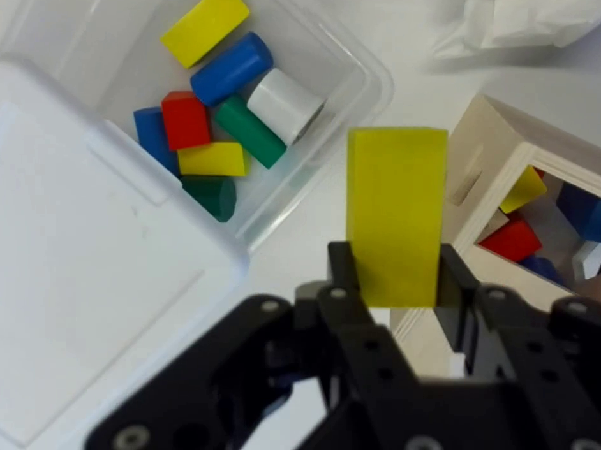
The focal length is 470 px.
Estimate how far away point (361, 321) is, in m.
0.115
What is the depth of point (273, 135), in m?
0.385
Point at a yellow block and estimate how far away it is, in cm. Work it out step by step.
Location: (398, 155)
Endpoints: (391, 306), (398, 128)
Apparent size = √((398 - 391)² + (306 - 128)²) = 178 px
True size ≈ 5.9 cm
Depth = focal length · true size / apparent size = 470 · 5.9 / 178 = 15.6 cm
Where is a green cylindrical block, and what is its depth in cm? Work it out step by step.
Location: (237, 119)
Endpoints: (222, 103), (277, 159)
Apparent size = √((277 - 222)² + (159 - 103)²) = 78 px
True size ≈ 6.3 cm
Depth = focal length · true size / apparent size = 470 · 6.3 / 78 = 38.0 cm
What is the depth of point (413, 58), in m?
0.353
